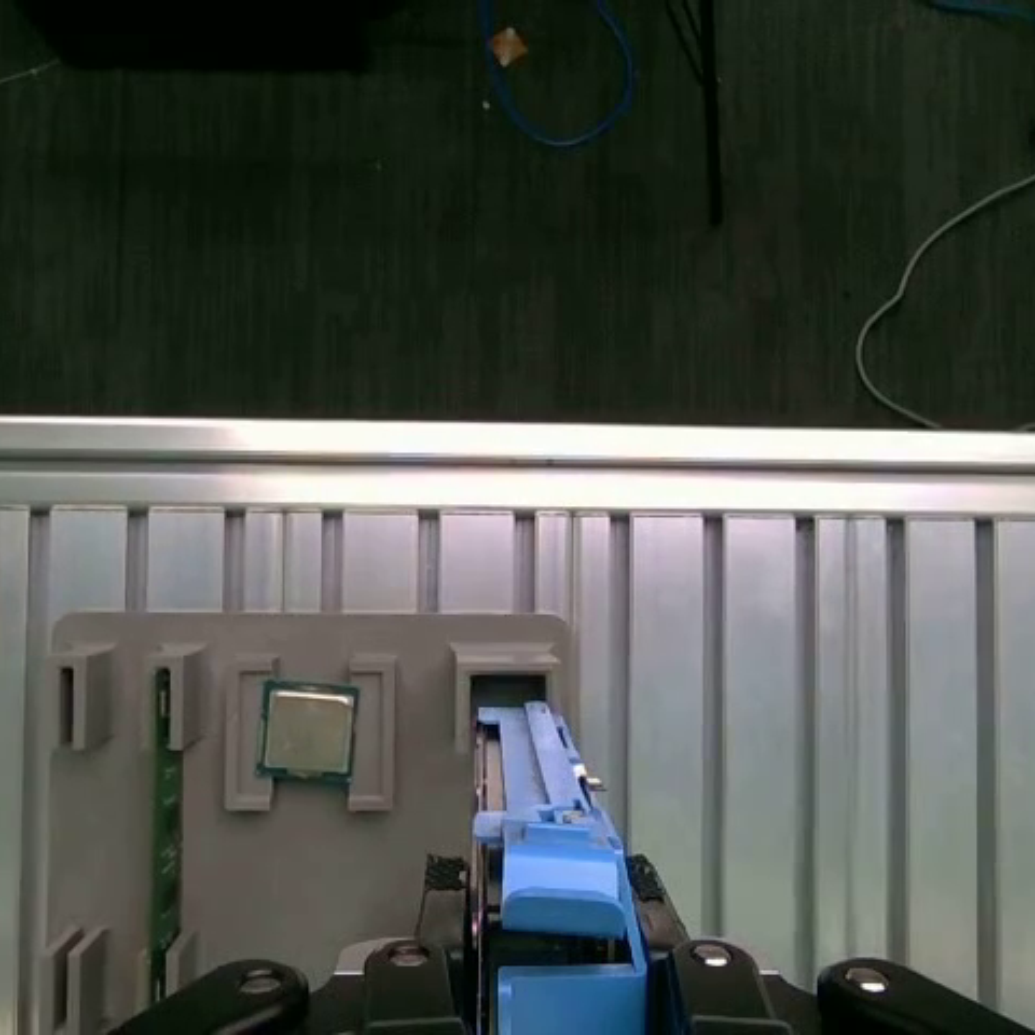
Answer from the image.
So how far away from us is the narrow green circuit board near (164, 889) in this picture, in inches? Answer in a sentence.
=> The narrow green circuit board near (164, 889) sits 13 inches from the camera.
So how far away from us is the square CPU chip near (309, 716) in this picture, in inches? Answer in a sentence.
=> The square CPU chip near (309, 716) sits 13 inches from the camera.
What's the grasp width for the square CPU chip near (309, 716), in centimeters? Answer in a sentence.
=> To fit around the square CPU chip near (309, 716), the fingers should spread 3 centimeters.
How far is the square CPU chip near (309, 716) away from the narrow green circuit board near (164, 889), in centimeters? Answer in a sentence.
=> The narrow green circuit board near (164, 889) lies at a distance from the square CPU chip near (309, 716) of about 8 centimeters.
